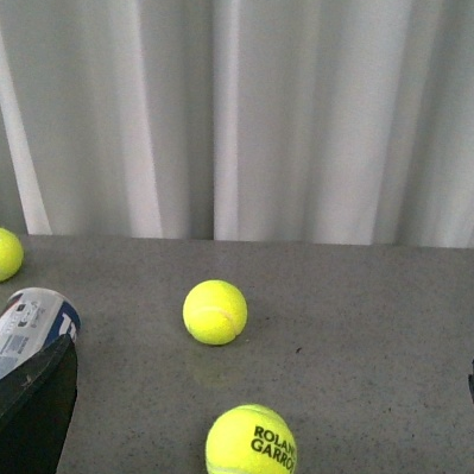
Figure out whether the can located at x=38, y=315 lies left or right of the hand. left
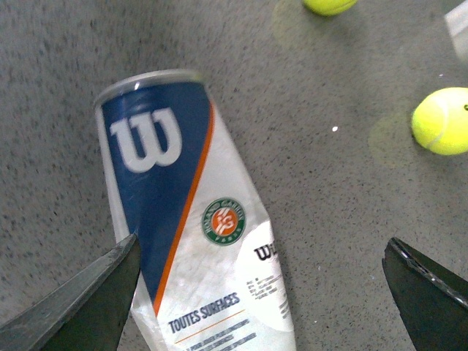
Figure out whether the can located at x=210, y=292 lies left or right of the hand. left
